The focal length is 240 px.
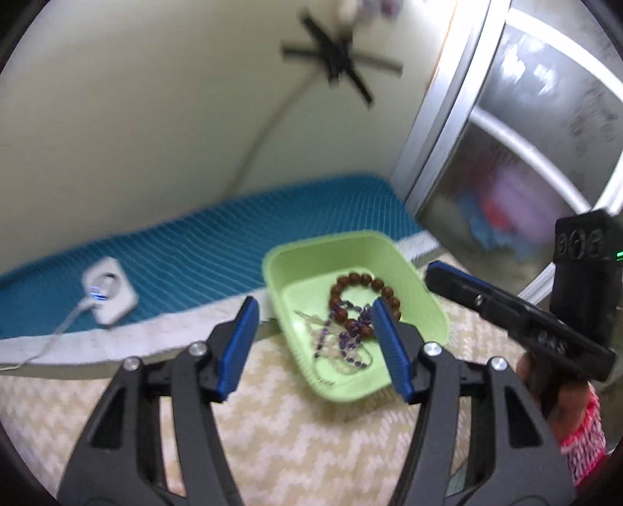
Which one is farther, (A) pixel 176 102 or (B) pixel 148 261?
(B) pixel 148 261

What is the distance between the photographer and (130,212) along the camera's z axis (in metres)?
0.255

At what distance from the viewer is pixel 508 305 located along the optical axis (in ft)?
0.312

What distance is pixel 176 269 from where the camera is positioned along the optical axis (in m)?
0.263

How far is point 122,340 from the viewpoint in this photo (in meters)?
0.183

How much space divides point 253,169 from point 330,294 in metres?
0.209

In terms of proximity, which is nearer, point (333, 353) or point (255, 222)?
point (333, 353)

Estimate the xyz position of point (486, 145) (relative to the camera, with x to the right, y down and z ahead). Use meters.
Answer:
(0.360, -0.210, 0.372)

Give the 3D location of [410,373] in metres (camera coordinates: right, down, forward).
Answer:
(0.032, 0.042, 0.067)

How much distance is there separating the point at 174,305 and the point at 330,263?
195 millimetres

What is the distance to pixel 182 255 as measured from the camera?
0.915ft

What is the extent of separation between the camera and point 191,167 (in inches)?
10.73

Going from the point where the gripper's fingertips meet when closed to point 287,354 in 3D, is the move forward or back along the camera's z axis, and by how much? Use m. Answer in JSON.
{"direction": "forward", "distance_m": 0.097}

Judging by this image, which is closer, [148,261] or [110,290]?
[110,290]

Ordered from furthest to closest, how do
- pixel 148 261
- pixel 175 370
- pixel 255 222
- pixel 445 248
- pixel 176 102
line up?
pixel 445 248 > pixel 255 222 > pixel 148 261 > pixel 176 102 > pixel 175 370

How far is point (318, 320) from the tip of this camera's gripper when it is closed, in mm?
131

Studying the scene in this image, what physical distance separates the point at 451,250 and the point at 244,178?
0.505 meters

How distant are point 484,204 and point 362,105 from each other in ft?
1.121

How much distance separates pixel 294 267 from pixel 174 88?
0.251 meters

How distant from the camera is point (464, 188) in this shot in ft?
1.505

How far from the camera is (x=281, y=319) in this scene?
0.655 ft

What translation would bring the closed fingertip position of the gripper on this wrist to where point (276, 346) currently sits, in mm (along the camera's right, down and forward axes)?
(-39, 68, 101)

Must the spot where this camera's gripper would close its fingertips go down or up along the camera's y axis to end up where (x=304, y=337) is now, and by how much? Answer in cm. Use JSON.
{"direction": "down", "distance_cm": 6.1}

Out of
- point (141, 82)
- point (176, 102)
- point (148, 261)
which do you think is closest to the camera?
point (141, 82)

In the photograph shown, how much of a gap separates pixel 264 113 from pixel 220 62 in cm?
9.7

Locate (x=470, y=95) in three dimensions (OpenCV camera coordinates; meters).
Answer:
(0.323, -0.312, 0.345)

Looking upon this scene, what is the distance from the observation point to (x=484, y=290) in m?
0.117
